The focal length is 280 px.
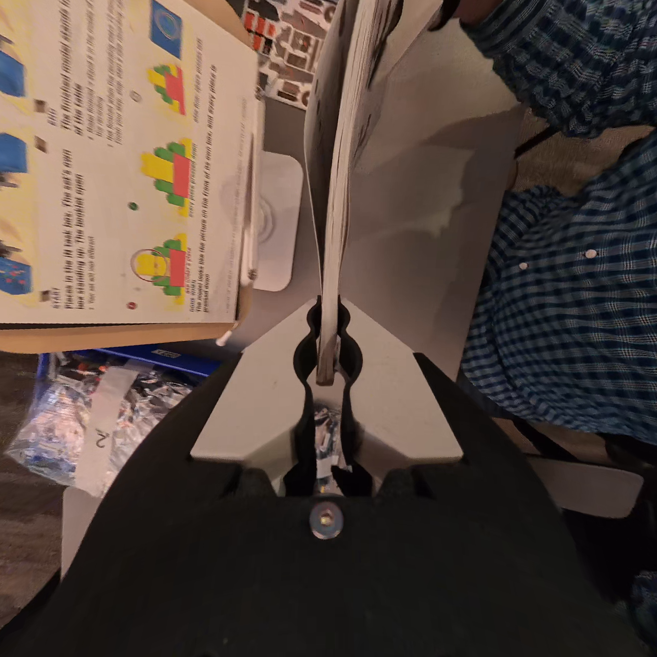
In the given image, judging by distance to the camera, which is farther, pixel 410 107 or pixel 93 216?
pixel 410 107

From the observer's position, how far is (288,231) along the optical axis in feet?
1.576

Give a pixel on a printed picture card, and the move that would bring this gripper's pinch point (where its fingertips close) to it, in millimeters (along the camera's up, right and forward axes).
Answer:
(124, 178), offset (110, -171, 79)

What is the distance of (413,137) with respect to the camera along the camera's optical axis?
0.464 metres

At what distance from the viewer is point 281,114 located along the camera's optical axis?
453 millimetres

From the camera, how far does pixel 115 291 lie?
0.240 m

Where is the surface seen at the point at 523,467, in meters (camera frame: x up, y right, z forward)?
(-0.031, 0.043, 0.061)

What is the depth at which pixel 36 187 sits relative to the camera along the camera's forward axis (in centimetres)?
19.6

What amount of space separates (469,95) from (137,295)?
1.898ft

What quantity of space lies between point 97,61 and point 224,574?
33.2 centimetres

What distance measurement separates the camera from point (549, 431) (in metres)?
1.334

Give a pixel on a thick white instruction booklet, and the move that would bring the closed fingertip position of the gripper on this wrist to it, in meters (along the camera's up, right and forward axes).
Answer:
(339,142), offset (0.063, 0.005, -0.036)

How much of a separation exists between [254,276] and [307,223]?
8.08 inches

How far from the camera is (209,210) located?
283 mm

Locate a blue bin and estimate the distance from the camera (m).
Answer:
[160, 355], 0.452 m

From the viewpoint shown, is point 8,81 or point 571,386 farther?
point 571,386

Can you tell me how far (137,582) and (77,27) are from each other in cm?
33.5

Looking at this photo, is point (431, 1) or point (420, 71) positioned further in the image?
point (420, 71)

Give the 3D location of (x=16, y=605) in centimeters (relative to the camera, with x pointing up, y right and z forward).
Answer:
(-139.3, -156.9, 138.6)

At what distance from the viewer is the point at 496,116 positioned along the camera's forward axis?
1.519 ft

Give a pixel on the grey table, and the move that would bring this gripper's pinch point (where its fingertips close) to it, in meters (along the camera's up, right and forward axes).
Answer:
[409,213], offset (0.187, 0.142, 0.333)
